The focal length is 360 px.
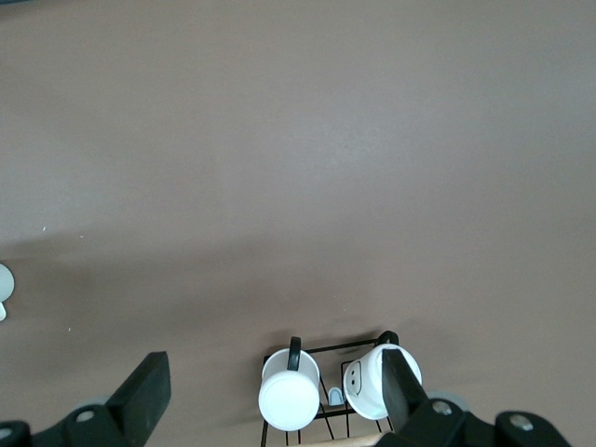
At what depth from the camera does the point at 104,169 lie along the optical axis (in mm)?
615

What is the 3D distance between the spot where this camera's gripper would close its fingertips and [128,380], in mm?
63

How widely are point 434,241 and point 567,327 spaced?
0.30 metres

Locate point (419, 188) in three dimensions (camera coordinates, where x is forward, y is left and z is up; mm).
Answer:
(629, -208, 64)

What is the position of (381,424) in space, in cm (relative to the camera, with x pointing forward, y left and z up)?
(66.0, -14.9, -36.8)

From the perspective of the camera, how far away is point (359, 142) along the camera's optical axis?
617mm

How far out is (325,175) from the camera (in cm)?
62.3

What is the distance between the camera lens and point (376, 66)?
1.976 ft

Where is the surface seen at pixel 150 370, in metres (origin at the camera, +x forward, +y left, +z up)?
(0.132, 0.055, -0.053)

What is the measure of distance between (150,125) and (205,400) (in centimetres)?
50.7

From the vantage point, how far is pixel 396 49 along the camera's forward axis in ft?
1.97

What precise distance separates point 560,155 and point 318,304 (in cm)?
50.1

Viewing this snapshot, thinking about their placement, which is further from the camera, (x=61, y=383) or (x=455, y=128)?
(x=61, y=383)

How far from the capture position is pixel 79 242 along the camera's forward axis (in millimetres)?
629

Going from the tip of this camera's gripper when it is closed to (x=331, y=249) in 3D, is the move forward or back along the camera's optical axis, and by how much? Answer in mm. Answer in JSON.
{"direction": "forward", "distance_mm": 475}

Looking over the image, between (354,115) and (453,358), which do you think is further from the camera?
(453,358)

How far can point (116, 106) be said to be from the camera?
1.977 feet

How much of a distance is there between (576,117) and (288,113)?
0.50m

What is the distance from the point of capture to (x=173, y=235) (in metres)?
0.63

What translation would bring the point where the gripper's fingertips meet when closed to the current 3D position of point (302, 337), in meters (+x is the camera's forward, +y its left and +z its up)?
(0.493, -0.014, -0.146)

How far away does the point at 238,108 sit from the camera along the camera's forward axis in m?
0.61

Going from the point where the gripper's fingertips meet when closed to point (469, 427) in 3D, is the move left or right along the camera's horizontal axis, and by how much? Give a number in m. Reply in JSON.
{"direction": "right", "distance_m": 0.058}

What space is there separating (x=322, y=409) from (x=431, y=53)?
0.64 metres

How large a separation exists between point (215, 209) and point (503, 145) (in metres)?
0.51

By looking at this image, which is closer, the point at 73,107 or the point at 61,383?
the point at 73,107
